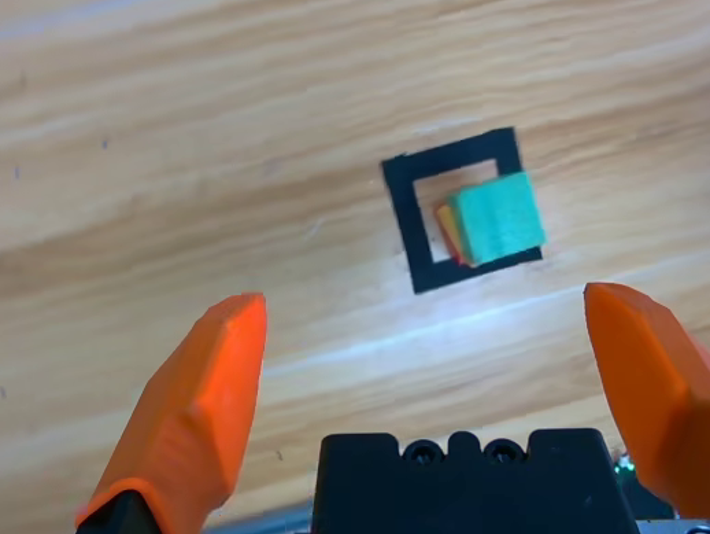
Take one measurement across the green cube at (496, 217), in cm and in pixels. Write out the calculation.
Physical size ~ 4.3 cm
Opposite edges: (486, 183), (508, 255)
Size in pixels = sqrt((508 - 486)**2 + (255 - 183)**2) = 75 px
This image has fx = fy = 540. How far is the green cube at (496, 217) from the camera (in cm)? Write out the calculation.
Depth = focal length * physical size / size in pixels = 540 * 4.3 / 75 = 31.0 cm
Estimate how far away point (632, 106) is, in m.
0.396
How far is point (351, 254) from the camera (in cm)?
40.5
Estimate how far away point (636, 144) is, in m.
0.401
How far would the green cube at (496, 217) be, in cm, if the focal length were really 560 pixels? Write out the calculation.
Depth = focal length * physical size / size in pixels = 560 * 4.3 / 75 = 32.1 cm
